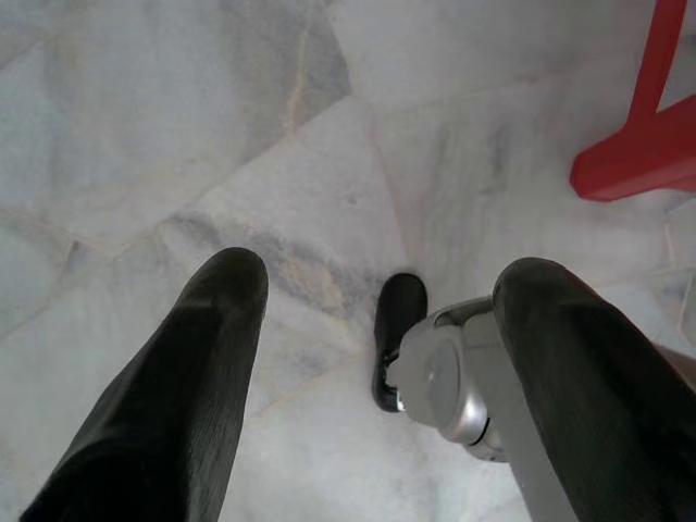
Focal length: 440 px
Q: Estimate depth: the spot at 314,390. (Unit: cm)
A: 65.3
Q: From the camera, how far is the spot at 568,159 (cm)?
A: 64.1
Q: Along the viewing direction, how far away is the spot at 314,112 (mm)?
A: 653
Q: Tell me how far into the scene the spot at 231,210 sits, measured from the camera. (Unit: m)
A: 0.659
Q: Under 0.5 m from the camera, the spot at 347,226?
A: no
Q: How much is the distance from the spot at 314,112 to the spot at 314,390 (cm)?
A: 41.3
